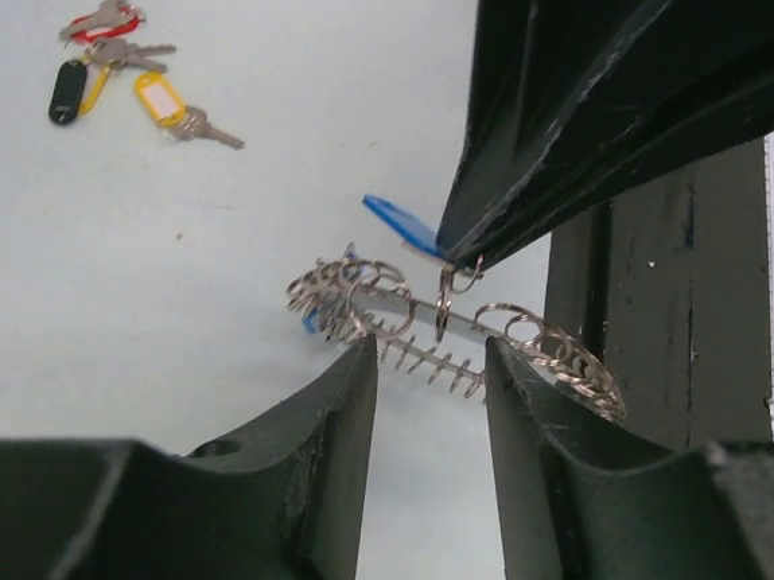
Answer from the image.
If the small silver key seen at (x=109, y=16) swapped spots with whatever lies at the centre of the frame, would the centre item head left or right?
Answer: Left
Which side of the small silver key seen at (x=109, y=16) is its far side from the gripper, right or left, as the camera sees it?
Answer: Left
